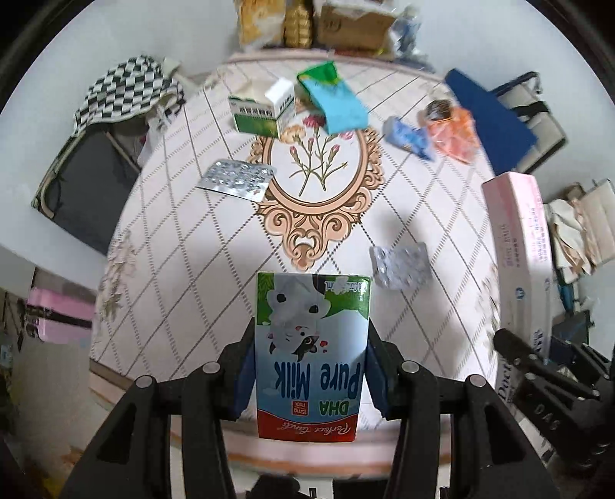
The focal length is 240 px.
Operator: How far is pixel x=412, y=282 away from pixel x=242, y=425 (millimetres)? Format: JSON
Robot: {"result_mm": 260}
Operator: How far off is pixel x=409, y=346 from whoever took this picture (millimetres)? Format: JSON
Robot: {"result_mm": 243}
Operator: If I'm looking through this camera, how far away is pixel x=299, y=308 (millimetres)? Format: JSON
Robot: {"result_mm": 91}
